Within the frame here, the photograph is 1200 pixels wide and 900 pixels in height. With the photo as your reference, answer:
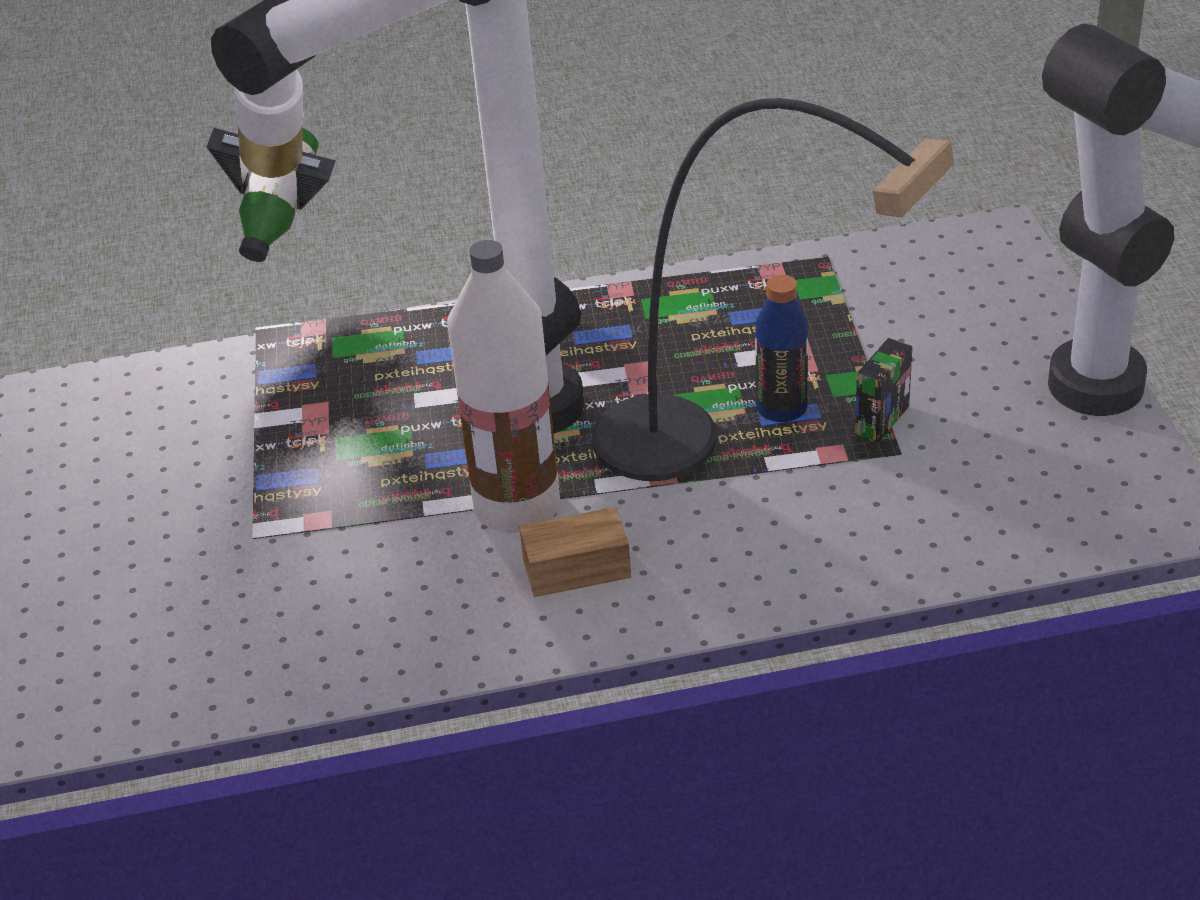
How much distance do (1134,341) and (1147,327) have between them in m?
0.045

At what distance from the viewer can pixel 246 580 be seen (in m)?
1.909

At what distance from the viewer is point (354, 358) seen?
2.163m

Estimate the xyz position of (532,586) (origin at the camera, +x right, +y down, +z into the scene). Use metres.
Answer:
(-0.064, 0.130, 1.857)

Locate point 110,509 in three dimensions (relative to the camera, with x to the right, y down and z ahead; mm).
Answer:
(-502, 61, 2000)

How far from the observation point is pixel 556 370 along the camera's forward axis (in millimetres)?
2020

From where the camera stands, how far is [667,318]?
7.160 ft

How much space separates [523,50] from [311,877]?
75.7cm

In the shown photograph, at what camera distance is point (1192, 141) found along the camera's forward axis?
1840 millimetres

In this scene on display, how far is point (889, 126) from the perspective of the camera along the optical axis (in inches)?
144.09

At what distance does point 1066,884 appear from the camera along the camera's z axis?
188.7 cm

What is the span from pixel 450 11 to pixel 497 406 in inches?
96.42

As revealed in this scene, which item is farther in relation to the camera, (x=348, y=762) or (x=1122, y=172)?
(x=1122, y=172)

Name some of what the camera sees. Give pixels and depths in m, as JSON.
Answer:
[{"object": "block", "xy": [575, 551], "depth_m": 1.845}]

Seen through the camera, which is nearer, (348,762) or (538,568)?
(348,762)

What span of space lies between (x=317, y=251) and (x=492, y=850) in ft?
6.431

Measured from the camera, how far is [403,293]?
11.007 ft

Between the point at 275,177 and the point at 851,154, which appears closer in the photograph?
the point at 275,177
